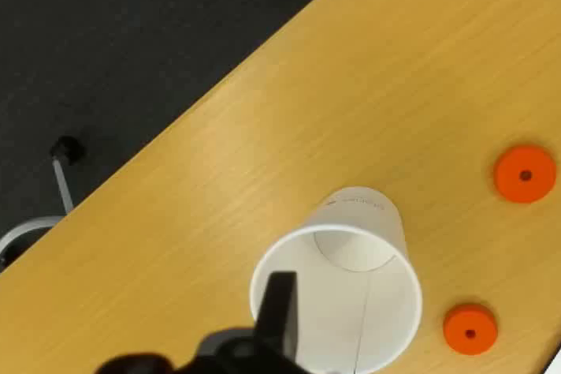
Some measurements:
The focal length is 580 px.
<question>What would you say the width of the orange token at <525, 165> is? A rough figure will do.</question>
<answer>37 millimetres</answer>
